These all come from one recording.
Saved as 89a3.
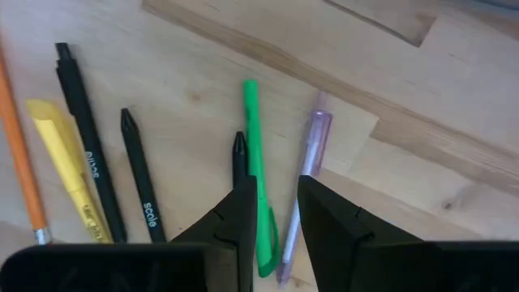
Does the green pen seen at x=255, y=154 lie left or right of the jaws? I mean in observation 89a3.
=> Left
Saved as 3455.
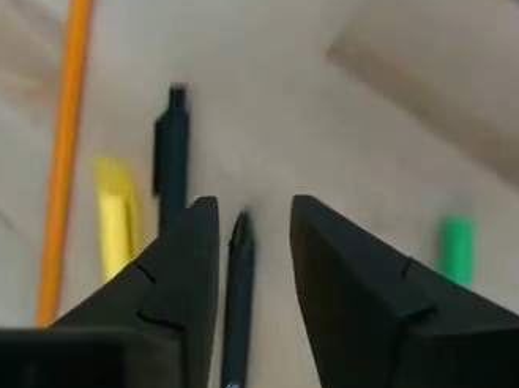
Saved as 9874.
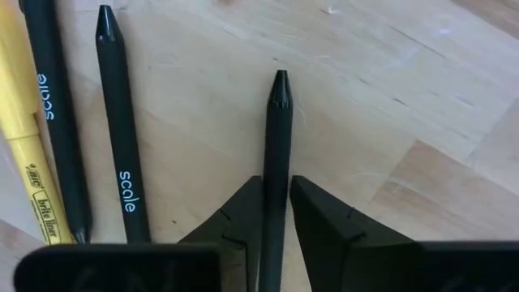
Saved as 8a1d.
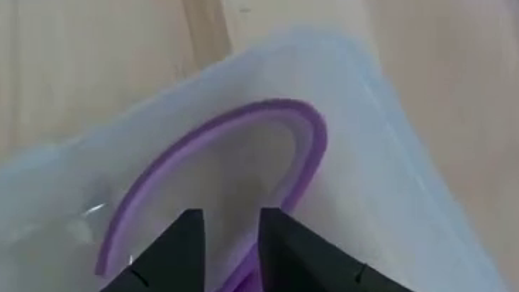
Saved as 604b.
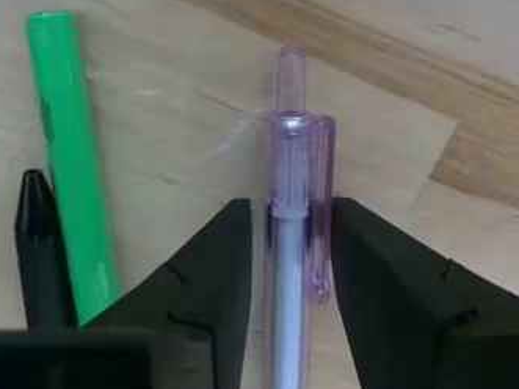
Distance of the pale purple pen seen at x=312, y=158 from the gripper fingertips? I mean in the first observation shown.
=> Roughly 6.7 cm
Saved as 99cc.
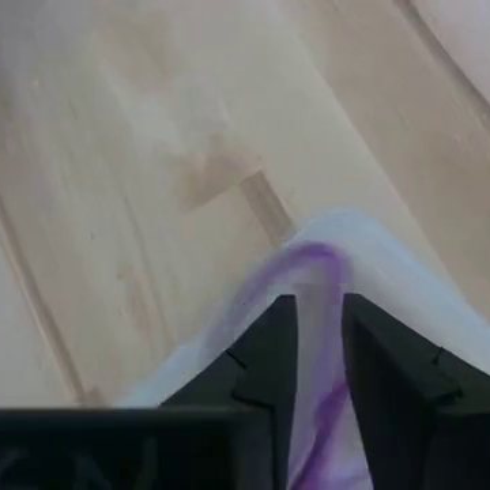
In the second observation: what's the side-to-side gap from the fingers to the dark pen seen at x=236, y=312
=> Left 0.3 cm
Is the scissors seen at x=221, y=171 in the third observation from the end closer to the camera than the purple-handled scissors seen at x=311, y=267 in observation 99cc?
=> Yes
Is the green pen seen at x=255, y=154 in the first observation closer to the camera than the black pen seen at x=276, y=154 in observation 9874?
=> No
